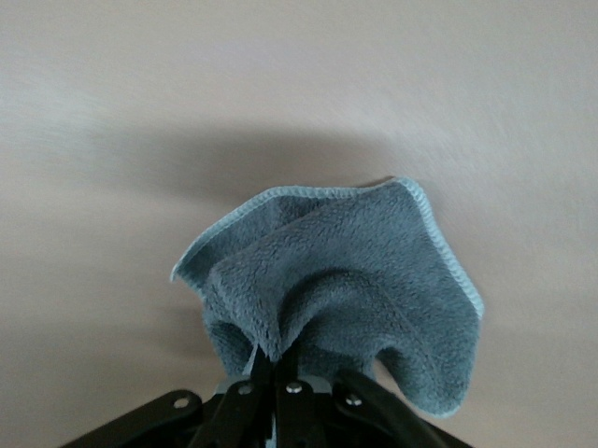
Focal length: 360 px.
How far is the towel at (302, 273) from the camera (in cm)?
17.4
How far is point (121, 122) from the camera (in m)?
0.177
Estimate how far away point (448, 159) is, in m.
0.166
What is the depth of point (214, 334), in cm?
16.0
